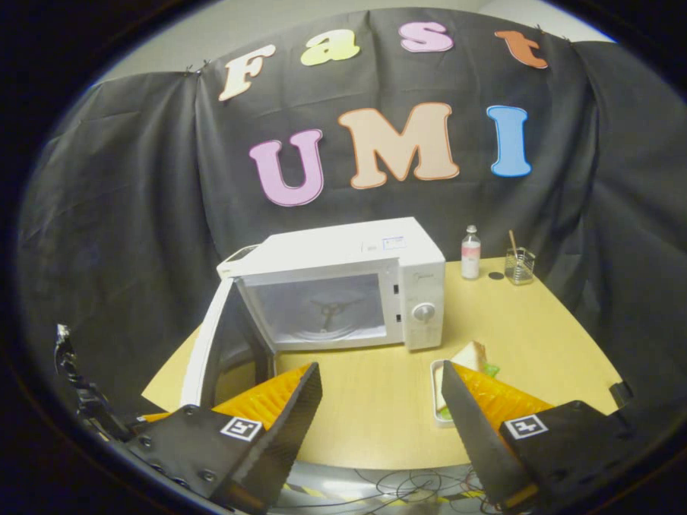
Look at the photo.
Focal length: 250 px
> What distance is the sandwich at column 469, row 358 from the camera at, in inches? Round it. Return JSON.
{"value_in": 13}
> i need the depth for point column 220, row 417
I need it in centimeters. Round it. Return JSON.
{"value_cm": 7}
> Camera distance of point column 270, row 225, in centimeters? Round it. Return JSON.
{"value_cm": 90}
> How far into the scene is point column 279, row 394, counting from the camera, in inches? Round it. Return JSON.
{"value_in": 4}
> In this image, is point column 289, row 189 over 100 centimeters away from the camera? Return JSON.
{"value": false}
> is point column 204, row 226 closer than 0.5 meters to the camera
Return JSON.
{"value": false}
